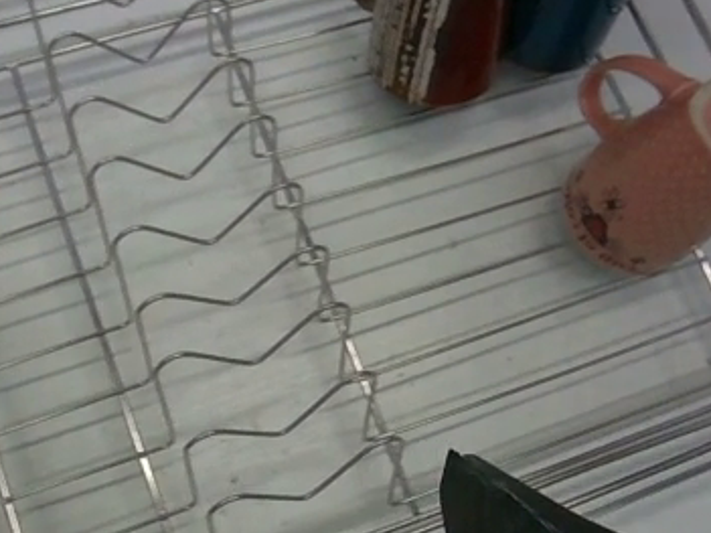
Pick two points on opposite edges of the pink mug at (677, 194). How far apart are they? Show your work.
Actual size ≈ 8.4 cm
Edge pixels: (668, 265), (694, 79)
Size in pixels = √((694 - 668)² + (265 - 79)²) = 188 px
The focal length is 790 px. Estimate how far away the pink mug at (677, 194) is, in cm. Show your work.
Distance from the camera = focal length · actual size / size in pixels = 790 · 8.4 / 188 = 35.3 cm
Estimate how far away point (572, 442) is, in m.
0.397
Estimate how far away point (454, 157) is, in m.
0.428
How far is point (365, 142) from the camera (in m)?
0.425
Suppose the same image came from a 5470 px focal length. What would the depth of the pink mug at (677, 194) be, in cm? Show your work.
Distance from the camera = focal length · actual size / size in pixels = 5470 · 8.4 / 188 = 244.4 cm
